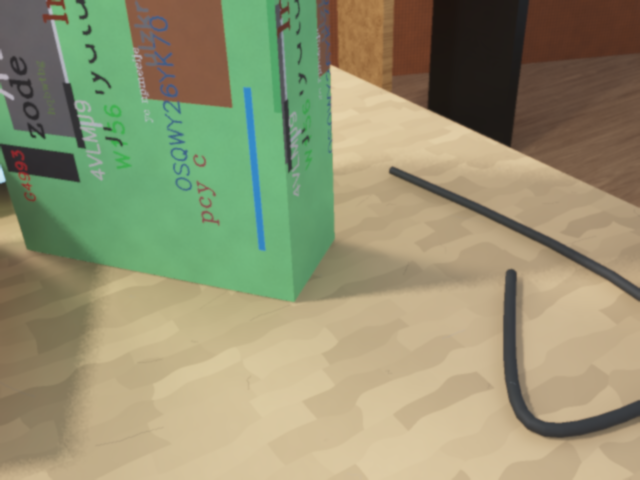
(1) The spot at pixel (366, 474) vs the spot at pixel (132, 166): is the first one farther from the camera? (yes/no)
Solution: No
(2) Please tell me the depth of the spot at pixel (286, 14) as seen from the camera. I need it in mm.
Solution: 264
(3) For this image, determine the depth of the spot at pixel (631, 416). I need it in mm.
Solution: 254
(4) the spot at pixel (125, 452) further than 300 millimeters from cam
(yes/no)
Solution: No
